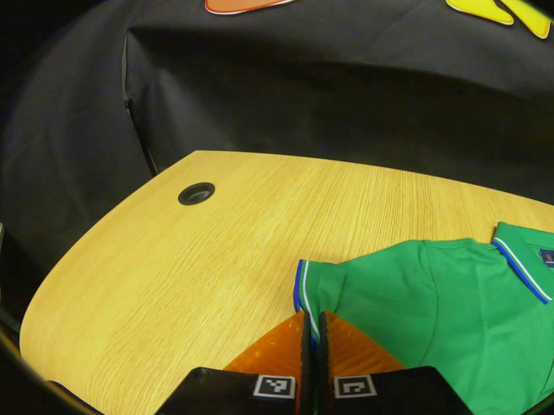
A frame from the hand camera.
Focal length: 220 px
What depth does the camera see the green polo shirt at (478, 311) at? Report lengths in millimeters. 93 mm.
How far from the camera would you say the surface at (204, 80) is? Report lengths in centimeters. 29.1 cm.
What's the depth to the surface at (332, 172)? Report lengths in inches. 11.0 in.
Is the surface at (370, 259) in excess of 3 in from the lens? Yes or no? Yes.
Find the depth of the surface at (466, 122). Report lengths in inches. 6.8 in.
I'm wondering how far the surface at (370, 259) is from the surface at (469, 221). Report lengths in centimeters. 15.4 cm.
